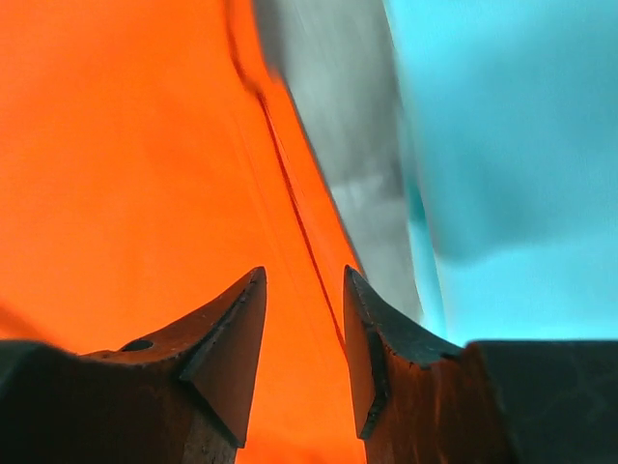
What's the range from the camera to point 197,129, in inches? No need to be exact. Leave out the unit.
7
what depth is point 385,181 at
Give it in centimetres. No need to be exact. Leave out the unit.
17
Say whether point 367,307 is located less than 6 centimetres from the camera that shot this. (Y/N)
N
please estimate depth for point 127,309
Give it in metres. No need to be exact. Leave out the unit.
0.24
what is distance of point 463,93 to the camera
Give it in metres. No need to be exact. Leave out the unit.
0.12
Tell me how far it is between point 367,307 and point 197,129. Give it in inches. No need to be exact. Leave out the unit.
5
